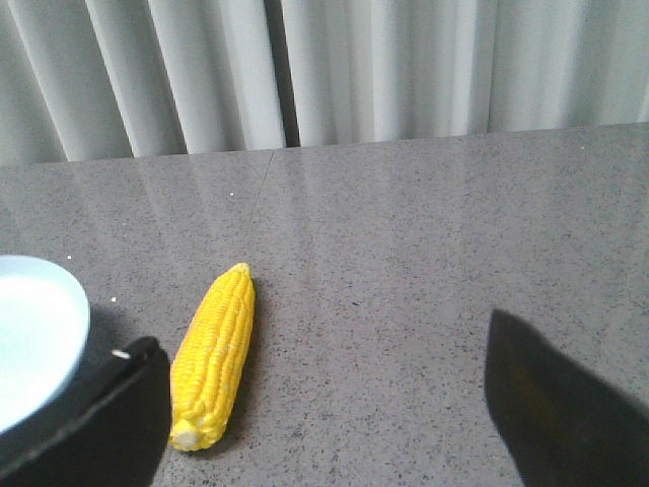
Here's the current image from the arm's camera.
what is distance of pixel [406, 342] to the camera
Give it in centimeters.
=> 39.6 cm
I want to know how far pixel [429, 402] is from the camera. Give it in centimeters.
=> 34.7 cm
Does pixel [385, 135] sit beyond the 35 cm mark from the camera?
=> Yes
Quick one: pixel [75, 144] or pixel [602, 373], which is farther out from the camera?
=> Pixel [75, 144]
What's the range from the camera to pixel [131, 432] (centimeters)?
=> 9.6 cm
How far away from the viewer does pixel [432, 159] sit (centimeters)?
=> 67.1 cm
